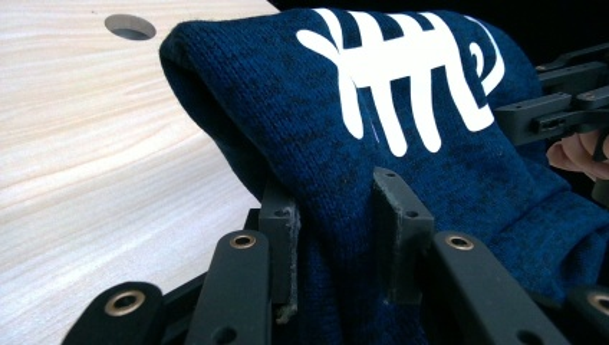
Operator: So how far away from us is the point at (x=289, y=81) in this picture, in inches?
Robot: Close to 3.3 inches.
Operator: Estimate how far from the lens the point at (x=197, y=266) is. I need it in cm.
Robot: I'd say 21.3 centimeters.
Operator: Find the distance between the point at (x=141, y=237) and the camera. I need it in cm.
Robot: 21.0 centimeters or so.
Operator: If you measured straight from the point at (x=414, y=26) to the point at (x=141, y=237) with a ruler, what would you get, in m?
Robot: Straight line: 0.206 meters.
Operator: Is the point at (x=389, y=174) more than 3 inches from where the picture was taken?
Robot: yes
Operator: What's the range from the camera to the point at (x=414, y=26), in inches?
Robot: Close to 5.4 inches.
